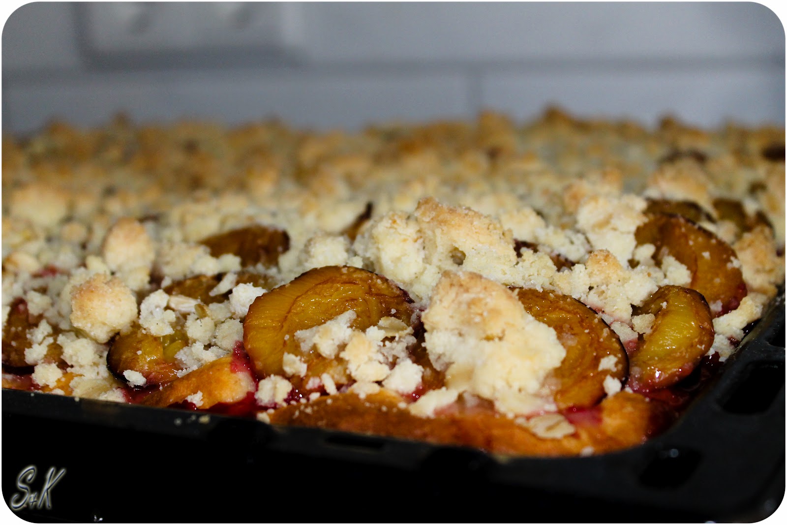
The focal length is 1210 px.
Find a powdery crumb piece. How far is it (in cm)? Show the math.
Pixel: (490, 342)
Opposite edges: (436, 287), (551, 405)
Size in pixels = sqrt((551 - 436)^2 + (405 - 287)^2) = 165 px
Actual size: about 3.6 cm
Depth = focal length * actual size / size in pixels = 1210 * 3.6 / 165 = 26.4 cm
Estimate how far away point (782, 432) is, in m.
0.24
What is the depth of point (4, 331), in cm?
31.9
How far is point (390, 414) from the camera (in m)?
0.26
